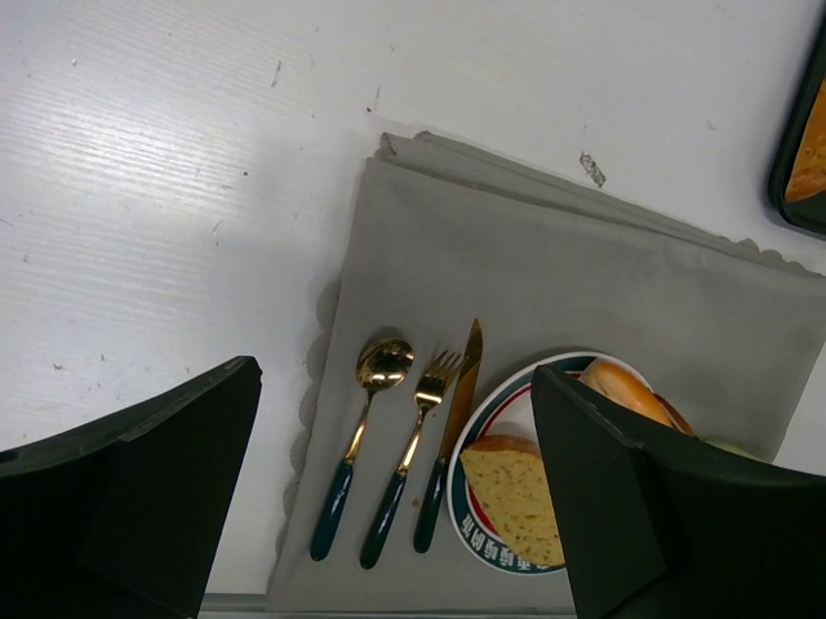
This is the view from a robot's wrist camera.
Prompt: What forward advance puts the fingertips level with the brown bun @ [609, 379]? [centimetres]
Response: 11.6 centimeters

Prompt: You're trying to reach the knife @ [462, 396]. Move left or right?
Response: Right

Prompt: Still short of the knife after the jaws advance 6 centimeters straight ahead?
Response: Yes

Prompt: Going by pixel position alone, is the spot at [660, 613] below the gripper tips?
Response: Yes

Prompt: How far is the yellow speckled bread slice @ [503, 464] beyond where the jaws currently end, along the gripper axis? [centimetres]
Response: 6.5 centimeters

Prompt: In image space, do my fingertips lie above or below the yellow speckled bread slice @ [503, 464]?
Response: Above

